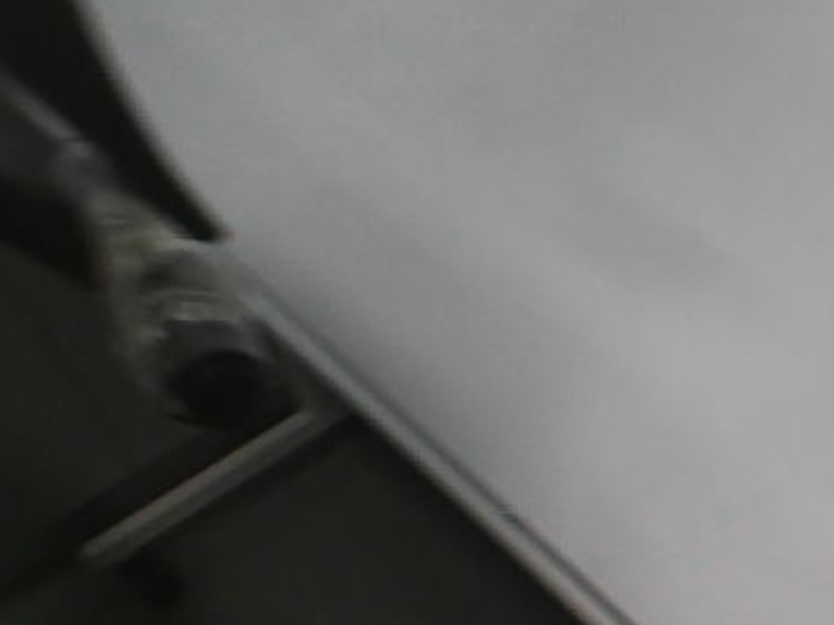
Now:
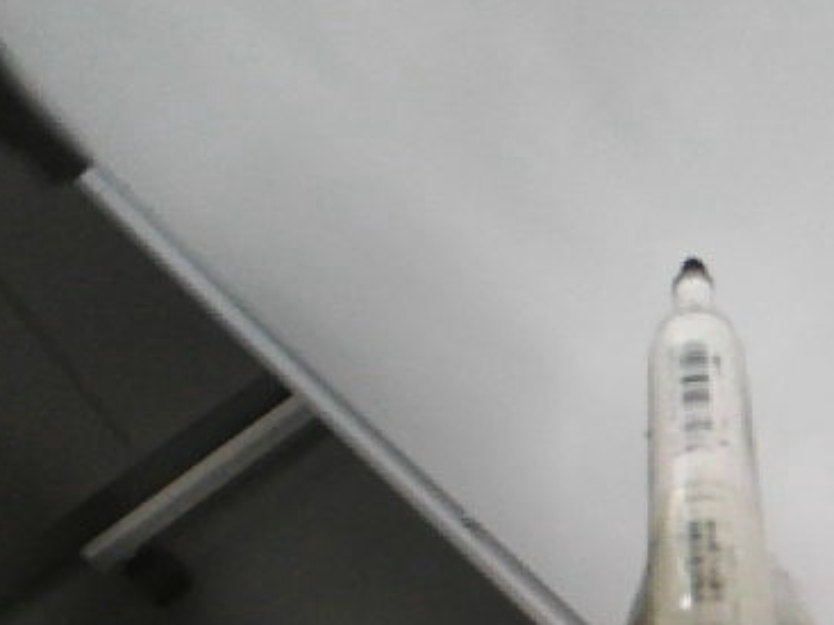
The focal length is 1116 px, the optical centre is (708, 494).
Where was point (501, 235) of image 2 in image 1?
[560, 254]
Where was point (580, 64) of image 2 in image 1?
[647, 107]
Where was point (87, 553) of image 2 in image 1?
[86, 553]
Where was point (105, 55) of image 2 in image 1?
[187, 72]
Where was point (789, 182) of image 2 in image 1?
[833, 219]
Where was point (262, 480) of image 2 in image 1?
[259, 491]
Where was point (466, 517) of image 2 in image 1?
[505, 511]
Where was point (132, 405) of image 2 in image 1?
[136, 411]
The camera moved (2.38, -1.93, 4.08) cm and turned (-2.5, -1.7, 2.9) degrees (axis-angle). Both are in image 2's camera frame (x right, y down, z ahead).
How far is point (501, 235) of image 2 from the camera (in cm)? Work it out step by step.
In image 1: (560, 254)
Lens distortion: small
Without the rotation = (560, 254) rotated by (2.5, 1.7, -2.9) degrees = (579, 211)
Shift in x = 579 - 501 = 78 px
Pixels from centre = 579 - 708 = -129 px
Depth = (focal length · move right - pixels from centre · move ahead) / shift = (1116 · 2.38 - (-129) · 4.08) / 78 = (2656.08 - (-526.32)) / 78 = 3182.4 / 78 = 40.8 cm
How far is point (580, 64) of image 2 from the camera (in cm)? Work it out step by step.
In image 1: (647, 107)
Lens distortion: small
Without the rotation = (647, 107) rotated by (2.5, 1.7, -2.9) degrees = (658, 55)
Shift in x = 658 - 580 = 78 px
Pixels from centre = 658 - 708 = -50 px
Depth = (focal length · move right - pixels from centre · move ahead) / shift = (1116 · 2.38 - (-50) · 4.08) / 78 = (2656.08 - (-204)) / 78 = 2860.08 / 78 = 36.7 cm
